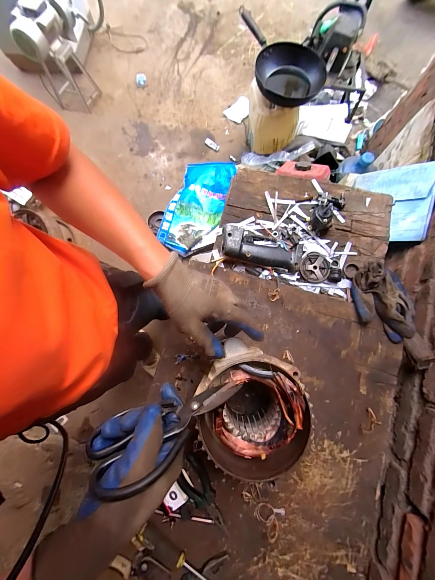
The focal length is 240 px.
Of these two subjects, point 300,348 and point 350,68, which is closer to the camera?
point 300,348

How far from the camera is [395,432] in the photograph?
0.66 meters

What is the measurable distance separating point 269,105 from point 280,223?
2.982ft

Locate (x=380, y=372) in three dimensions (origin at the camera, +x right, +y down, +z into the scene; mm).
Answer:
(333, 169, 486)

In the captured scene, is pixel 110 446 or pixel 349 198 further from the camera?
pixel 349 198

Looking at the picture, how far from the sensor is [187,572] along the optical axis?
41.4 centimetres

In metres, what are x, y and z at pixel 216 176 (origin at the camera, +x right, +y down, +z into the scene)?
(-0.004, -0.613, 1.287)

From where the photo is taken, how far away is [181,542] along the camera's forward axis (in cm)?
42.5

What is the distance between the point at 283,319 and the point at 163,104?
2027mm

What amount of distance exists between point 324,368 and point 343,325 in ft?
0.32

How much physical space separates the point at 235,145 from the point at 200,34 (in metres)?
1.18

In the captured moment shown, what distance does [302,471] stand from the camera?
0.45m

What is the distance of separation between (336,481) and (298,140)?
4.630 feet

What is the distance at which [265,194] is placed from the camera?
1.782 feet

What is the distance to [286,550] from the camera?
1.423ft

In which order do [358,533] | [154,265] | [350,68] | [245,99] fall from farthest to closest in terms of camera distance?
[245,99] > [350,68] > [358,533] > [154,265]

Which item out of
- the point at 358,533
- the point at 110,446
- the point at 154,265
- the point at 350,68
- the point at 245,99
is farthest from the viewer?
the point at 245,99

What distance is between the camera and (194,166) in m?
1.39

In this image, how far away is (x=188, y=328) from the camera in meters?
0.30

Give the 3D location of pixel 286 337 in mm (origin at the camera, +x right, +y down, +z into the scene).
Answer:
(146, 101, 501)

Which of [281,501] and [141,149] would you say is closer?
[281,501]

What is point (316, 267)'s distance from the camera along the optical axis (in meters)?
0.52

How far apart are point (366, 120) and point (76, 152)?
6.901 ft
